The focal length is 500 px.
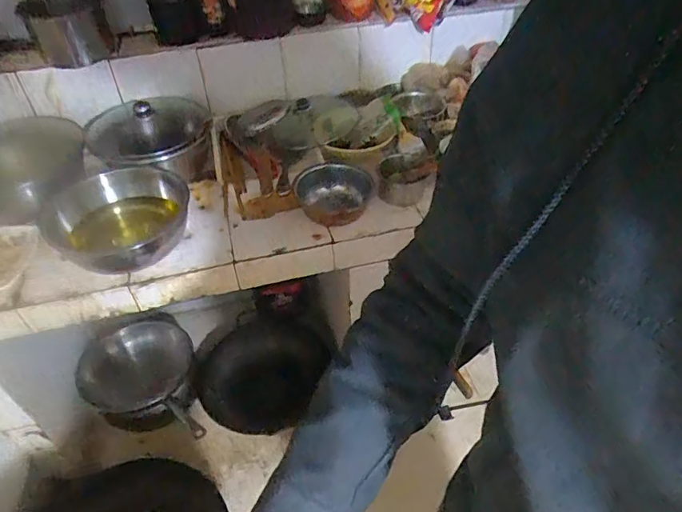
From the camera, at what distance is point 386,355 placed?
1.364 feet

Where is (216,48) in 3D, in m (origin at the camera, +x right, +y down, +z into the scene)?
(-0.306, -0.508, 1.236)

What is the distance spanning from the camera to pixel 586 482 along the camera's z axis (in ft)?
0.82

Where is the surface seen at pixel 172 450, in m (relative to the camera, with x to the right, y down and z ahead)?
(-0.493, 0.569, 1.474)

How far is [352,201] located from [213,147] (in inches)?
13.14

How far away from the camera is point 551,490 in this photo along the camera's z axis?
0.27m

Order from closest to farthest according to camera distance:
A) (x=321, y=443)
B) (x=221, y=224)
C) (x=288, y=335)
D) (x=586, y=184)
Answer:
(x=586, y=184) < (x=321, y=443) < (x=221, y=224) < (x=288, y=335)

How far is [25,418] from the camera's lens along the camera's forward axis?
116.8cm

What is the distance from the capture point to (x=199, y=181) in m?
1.14

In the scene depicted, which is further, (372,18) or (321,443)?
(372,18)

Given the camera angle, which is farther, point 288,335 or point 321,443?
point 288,335

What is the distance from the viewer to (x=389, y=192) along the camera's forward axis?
1096 millimetres

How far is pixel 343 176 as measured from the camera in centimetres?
113.0

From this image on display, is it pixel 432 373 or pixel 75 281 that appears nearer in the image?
pixel 432 373

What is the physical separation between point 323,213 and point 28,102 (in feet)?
2.09

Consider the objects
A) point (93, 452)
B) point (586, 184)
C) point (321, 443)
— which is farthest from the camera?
point (93, 452)

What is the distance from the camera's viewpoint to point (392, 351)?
1.361 ft

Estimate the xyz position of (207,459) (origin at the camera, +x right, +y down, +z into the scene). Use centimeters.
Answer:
(-36.4, 55.4, 137.5)

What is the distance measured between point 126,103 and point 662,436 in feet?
4.43

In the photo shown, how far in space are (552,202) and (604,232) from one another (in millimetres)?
29

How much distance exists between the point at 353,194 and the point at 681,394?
3.067 feet

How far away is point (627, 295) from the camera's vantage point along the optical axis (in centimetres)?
20.5

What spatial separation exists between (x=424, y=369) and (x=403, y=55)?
1113 millimetres
